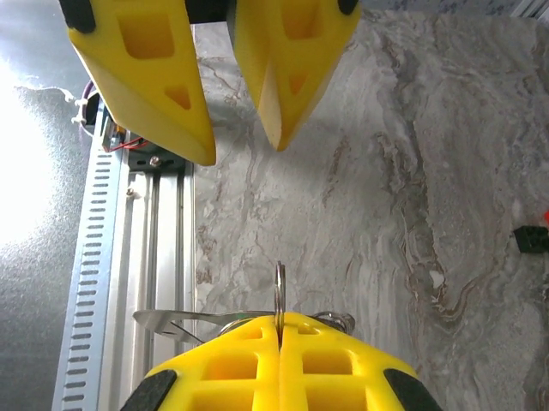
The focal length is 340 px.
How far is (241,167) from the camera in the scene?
446 mm

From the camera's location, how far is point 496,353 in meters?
0.379

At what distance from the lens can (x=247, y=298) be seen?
372 mm

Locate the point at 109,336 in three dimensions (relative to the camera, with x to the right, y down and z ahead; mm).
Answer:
(-170, 133, 339)

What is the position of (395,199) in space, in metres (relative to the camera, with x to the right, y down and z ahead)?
(0.162, -0.009, 0.454)

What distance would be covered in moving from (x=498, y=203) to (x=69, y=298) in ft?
1.832

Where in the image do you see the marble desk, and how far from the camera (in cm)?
[360, 214], 43.8 cm

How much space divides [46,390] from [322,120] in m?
0.456

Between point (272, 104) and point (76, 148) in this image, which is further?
point (76, 148)

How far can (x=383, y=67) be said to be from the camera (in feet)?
1.868

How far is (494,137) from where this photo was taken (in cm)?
53.0

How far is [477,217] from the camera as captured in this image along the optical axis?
0.457 m

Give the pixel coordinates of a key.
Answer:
(167,319)

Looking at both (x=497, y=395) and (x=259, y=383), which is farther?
(x=497, y=395)

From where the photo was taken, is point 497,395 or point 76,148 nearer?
point 497,395

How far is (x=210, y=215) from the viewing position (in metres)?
0.410

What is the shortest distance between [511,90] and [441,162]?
0.790 feet

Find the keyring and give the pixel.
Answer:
[280, 287]

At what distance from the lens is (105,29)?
71 millimetres

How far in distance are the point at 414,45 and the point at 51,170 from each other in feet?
2.032
